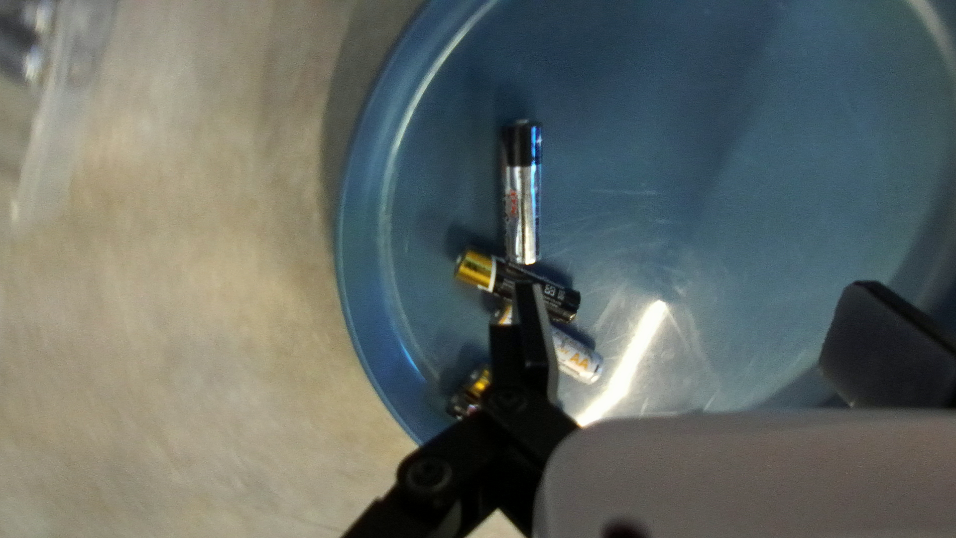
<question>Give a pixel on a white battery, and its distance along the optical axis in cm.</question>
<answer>(580, 357), 21.2 cm</answer>
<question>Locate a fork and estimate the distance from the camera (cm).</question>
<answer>not found</answer>
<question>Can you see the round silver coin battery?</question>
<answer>nope</answer>
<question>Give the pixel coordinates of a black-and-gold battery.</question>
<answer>(480, 271)</answer>
